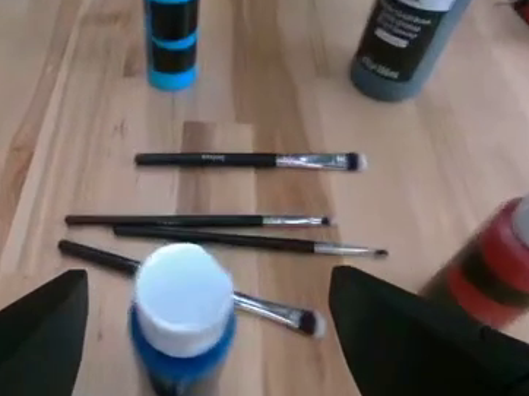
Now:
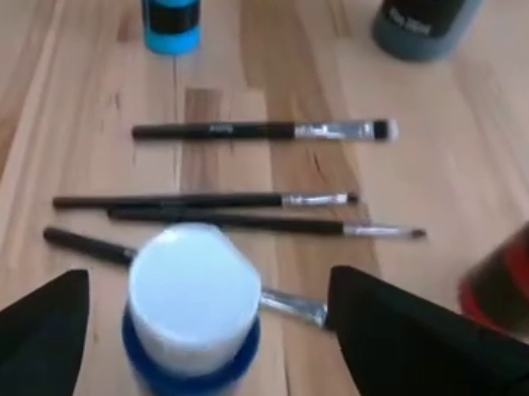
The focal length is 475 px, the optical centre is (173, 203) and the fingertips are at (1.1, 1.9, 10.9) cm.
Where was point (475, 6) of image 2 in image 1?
[435, 56]
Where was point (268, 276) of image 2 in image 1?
[249, 286]
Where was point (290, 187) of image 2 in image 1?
[271, 210]
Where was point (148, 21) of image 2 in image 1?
[151, 61]
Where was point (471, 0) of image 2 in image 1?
[431, 52]
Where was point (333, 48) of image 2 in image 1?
[314, 87]
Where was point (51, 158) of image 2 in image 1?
[64, 180]
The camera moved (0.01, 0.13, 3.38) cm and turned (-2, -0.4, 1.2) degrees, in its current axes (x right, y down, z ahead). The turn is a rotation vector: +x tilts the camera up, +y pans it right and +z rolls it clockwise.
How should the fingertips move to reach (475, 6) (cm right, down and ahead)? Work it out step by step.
Match in image 1: (435, 56)
Lens distortion: small
Corrected for the turn = (435, 56) rotated by (2, 0.4, -1.2) degrees = (439, 31)
Parallax in x = 439 - 475 = -36 px
Pixels from centre = 439 - 173 = 266 px
Depth = (focal length * move right - pixels from centre * move ahead) / parallax = (475 * 0.01 - 266 * 3.38) / (-36) = (4.75 - 899.08) / (-36) = -894.33 / (-36) = 24.8 cm
Right of the camera: about 16.0 cm
Down from the camera: about -10.4 cm
Offset = (right, down, depth) - fingertips = (16.0, -10.4, 24.8) - (1.1, 1.9, 10.9) = (14.9, -12.3, 13.9) cm
Between the fingers? no
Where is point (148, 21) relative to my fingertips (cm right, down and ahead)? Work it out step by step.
Match in image 1: (151, 61)
Lens distortion: small
Corrected for the turn = (151, 61) rotated by (2, 0.4, -1.2) degrees = (151, 43)
Parallax in y = 43 - 21 = 22 px
Pixels from centre = 43 - 203 = -160 px
Depth = (focal length * move down - pixels from centre * move ahead) / parallax = (475 * 0.13 - (-160) * 3.38) / 22 = (61.75 - (-540.8)) / 22 = 602.55 / 22 = 27.4 cm
Right of the camera = (x - centre x) * depth / focal length = (148 - 173) * 27.4 / 475 = -1.4 cm
Down from the camera = (y - centre y) * depth / focal length = (21 - 203) * 27.4 / 475 = -10.5 cm
Offset = (right, down, depth) - fingertips = (-1.4, -10.5, 27.4) - (1.1, 1.9, 10.9) = (-2.5, -12.4, 16.5) cm
Between the fingers? no
